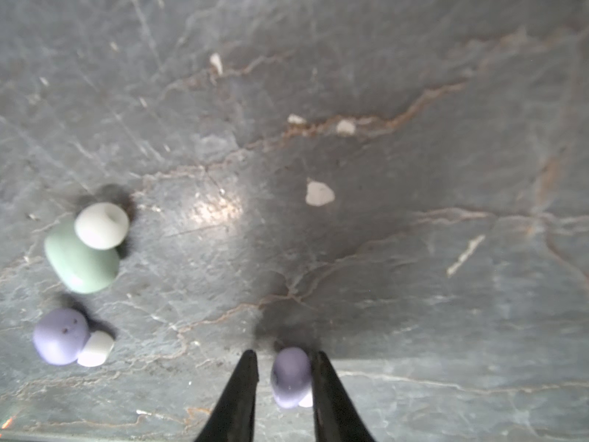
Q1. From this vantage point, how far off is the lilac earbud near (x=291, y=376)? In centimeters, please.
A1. approx. 9.1 centimeters

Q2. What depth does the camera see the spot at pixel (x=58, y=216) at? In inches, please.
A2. approx. 3.0 inches

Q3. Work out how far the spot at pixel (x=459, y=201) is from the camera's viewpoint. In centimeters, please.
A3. approx. 6.5 centimeters

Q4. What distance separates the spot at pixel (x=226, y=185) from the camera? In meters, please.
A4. approx. 0.068 meters

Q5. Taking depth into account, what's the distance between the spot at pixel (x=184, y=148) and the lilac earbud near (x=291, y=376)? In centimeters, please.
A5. approx. 8.1 centimeters

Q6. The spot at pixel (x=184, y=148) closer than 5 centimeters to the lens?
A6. no

